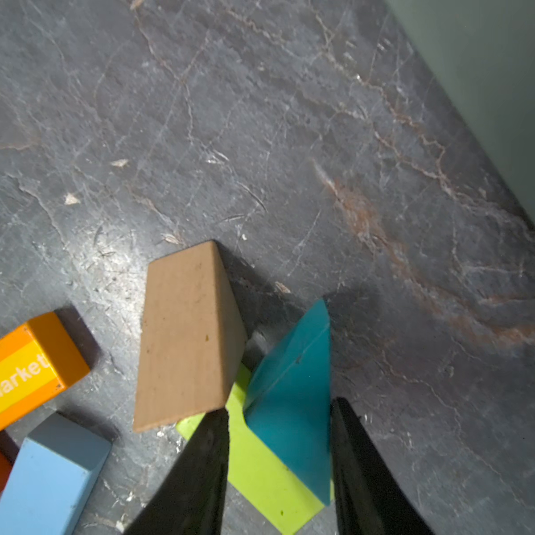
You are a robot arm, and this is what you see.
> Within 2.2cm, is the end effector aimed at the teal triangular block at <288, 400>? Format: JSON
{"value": true}
